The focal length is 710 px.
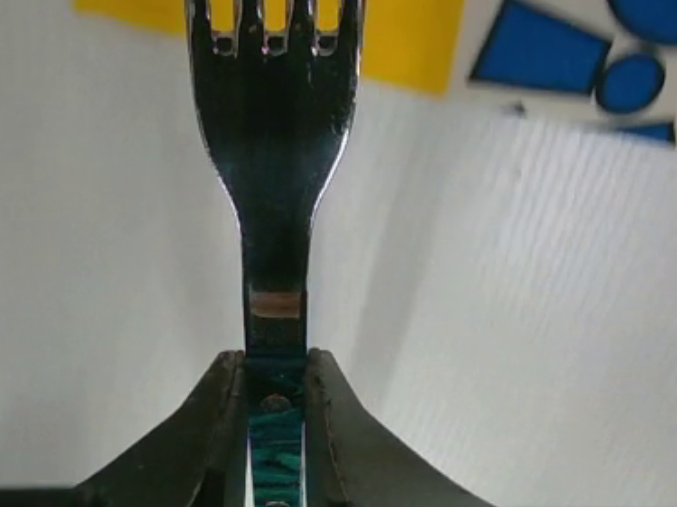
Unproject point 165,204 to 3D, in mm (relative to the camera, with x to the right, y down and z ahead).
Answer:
(-51, -14, 206)

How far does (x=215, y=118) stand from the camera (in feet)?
0.362

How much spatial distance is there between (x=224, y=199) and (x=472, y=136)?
7.2 cm

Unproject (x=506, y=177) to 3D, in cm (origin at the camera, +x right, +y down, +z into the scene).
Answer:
(4.7, -2.1, 20.5)

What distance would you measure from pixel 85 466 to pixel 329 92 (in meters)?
0.204

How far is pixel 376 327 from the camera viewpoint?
22.8 cm

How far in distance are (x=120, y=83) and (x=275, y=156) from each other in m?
0.095

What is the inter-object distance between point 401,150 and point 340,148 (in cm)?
8.7

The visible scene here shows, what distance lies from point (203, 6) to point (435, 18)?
0.091 metres

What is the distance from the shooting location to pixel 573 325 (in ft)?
0.753

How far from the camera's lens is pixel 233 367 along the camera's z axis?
0.131 m

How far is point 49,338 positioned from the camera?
22.9 centimetres

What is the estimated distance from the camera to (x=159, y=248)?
0.213 metres

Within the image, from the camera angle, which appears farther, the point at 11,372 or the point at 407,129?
the point at 11,372

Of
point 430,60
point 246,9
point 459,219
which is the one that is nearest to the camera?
point 246,9

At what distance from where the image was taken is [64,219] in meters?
0.207

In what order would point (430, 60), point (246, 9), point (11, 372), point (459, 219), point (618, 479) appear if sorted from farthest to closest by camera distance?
point (618, 479) → point (11, 372) → point (459, 219) → point (430, 60) → point (246, 9)

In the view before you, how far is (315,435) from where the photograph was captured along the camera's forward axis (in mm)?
103

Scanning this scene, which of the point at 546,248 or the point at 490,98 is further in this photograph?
the point at 546,248

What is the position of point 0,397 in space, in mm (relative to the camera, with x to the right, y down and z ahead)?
(-121, 52, 241)

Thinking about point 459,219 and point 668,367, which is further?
point 668,367

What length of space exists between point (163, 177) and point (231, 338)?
59 mm

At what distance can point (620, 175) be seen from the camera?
0.205m
